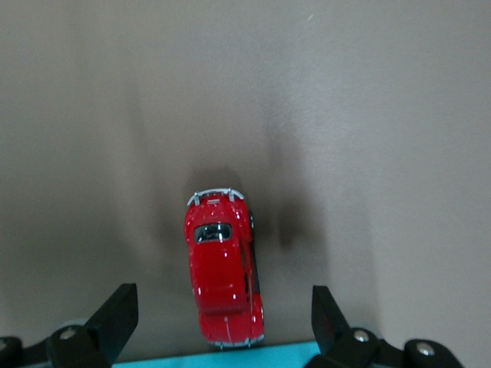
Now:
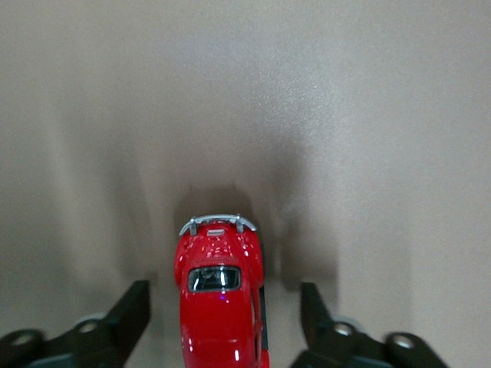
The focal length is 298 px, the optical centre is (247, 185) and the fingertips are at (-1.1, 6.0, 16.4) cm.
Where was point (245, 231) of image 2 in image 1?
[235, 200]
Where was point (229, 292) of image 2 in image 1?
[223, 240]
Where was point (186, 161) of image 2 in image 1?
[189, 149]
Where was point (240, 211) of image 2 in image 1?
[232, 185]
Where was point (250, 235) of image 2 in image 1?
[239, 203]
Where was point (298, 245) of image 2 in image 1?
[279, 212]
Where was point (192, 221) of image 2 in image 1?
[195, 195]
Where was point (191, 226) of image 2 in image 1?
[195, 198]
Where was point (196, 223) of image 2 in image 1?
[198, 195]
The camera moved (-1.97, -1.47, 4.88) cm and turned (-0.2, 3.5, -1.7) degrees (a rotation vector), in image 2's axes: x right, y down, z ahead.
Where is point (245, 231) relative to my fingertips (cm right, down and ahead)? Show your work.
Match in image 1: (235, 200)
Lens distortion: small
Corrected for the turn = (235, 200) rotated by (0.2, -3.5, 1.7) degrees = (216, 198)
Disparity in y = 198 - 231 = -33 px
Pixels from centre = 198 - 185 = 13 px
Depth = (focal length · move down - pixels from centre · move ahead) / disparity = (298 · (-1.47) - 13 · 4.88) / (-33) = (-438.06 - 63.44) / (-33) = -501.5 / (-33) = 15.2 cm
Right of the camera = (x - centre x) · depth / focal length = (245 - 247) · 15.2 / 298 = -0.1 cm
Down from the camera = (y - centre y) · depth / focal length = (231 - 185) · 15.2 / 298 = 2.3 cm
Offset = (right, down, depth) - fingertips = (-0.1, 2.3, 15.2) - (-1.1, 6.0, 16.4) = (1.0, -3.7, -1.2) cm
Is that point where the fingertips would close? no
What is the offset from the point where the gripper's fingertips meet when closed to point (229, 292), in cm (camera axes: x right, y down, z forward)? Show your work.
Match in image 1: (223, 240)
Lens distortion: small
Corrected for the turn = (223, 240) rotated by (0.2, -3.5, 1.7) degrees = (203, 238)
Disparity in y = 238 - 292 = -54 px
Pixels from centre = 238 - 185 = 53 px
Depth = (focal length · move down - pixels from centre · move ahead) / disparity = (298 · (-1.47) - 53 · 4.88) / (-54) = (-438.06 - 258.64) / (-54) = -696.7 / (-54) = 12.9 cm
Right of the camera = (x - centre x) · depth / focal length = (229 - 247) · 12.9 / 298 = -0.8 cm
Down from the camera = (y - centre y) · depth / focal length = (292 - 185) · 12.9 / 298 = 4.6 cm
Offset = (right, down, depth) - fingertips = (-0.8, 4.6, 12.9) - (-1.1, 6.0, 16.4) = (0.3, -1.4, -3.5) cm
Is that point where the fingertips would close? maybe
